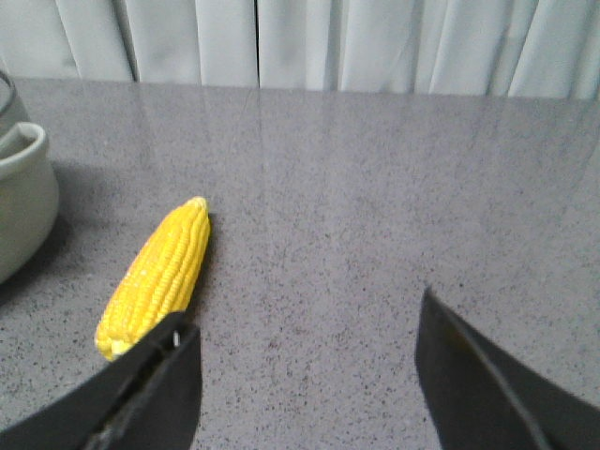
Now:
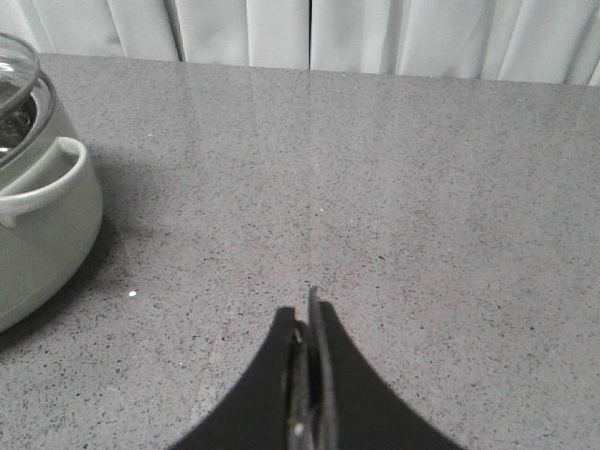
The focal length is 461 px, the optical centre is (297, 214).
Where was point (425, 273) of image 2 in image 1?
[366, 246]
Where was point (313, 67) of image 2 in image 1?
[262, 85]
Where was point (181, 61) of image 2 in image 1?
[135, 81]
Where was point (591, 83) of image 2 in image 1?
[509, 94]
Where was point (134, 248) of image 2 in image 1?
[90, 238]
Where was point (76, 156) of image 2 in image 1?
[34, 137]
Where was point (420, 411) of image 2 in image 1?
[364, 355]
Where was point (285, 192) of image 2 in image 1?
[237, 186]
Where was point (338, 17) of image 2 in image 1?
[283, 38]
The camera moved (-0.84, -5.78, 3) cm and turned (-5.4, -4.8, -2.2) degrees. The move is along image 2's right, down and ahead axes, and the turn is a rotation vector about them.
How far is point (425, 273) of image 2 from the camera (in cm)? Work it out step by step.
In image 1: (366, 246)
Lens distortion: small
With the camera's turn undone = (366, 246) rotated by (5.4, 4.8, 2.2) degrees = (405, 206)
Shift in y = 206 - 273 = -67 px
Pixels from centre = 206 - 214 = -8 px
Depth = (focal length * move down - pixels from centre * move ahead) / shift = (461 * (-5.78) - (-8) * 3) / (-67) = (-2664.58 - (-24)) / (-67) = -2640.58 / (-67) = 39.4 cm
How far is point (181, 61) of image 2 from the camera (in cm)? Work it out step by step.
In image 1: (135, 81)
Lens distortion: small
With the camera's turn undone = (135, 81) rotated by (5.4, 4.8, 2.2) degrees = (179, 31)
Shift in y = 31 - 61 = -30 px
Pixels from centre = 31 - 214 = -183 px
Depth = (focal length * move down - pixels from centre * move ahead) / shift = (461 * (-5.78) - (-183) * 3) / (-30) = (-2664.58 - (-549)) / (-30) = -2115.58 / (-30) = 70.5 cm
